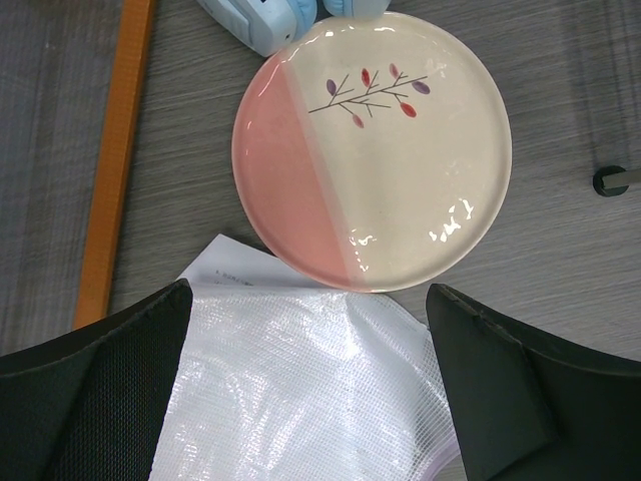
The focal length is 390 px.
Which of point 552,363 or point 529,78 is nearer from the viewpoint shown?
point 552,363

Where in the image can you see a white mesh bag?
(300, 391)

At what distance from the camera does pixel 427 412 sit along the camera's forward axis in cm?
30.1

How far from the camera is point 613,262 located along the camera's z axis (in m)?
0.302

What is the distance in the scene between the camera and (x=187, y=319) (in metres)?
0.148

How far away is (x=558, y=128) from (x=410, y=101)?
4.61 inches

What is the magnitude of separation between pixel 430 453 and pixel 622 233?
226 millimetres

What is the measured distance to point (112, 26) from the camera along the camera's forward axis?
0.314 metres

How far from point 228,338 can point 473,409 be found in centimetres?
23.0

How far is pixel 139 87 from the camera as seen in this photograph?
30.0 cm

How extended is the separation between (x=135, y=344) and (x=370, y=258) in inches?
8.73

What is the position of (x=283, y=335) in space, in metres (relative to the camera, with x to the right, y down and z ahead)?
(-0.029, 0.072, 0.306)

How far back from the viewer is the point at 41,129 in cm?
32.1

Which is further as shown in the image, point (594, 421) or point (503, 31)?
point (503, 31)

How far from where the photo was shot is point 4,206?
0.324 m

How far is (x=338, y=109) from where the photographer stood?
304 mm

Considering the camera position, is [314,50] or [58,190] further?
[58,190]

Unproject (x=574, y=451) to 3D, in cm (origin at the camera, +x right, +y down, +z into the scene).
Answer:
(4.5, 3.7, 6.9)

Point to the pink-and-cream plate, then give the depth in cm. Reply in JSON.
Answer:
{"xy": [371, 150], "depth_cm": 30.4}
